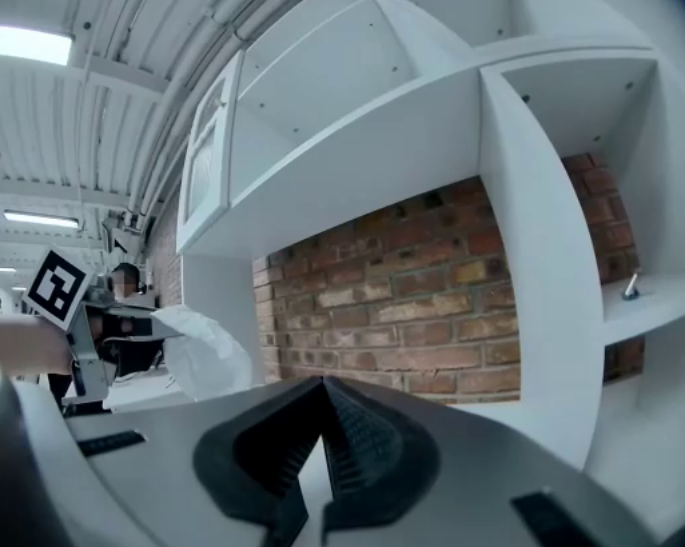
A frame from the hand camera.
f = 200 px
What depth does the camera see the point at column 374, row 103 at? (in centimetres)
approximately 18.0 cm

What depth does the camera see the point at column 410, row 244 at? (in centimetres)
approximately 45.3 cm

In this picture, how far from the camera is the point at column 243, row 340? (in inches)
approximately 22.2 in

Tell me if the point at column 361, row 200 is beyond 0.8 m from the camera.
no

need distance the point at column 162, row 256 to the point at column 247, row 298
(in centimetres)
approximately 208.0 cm

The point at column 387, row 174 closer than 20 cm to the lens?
no

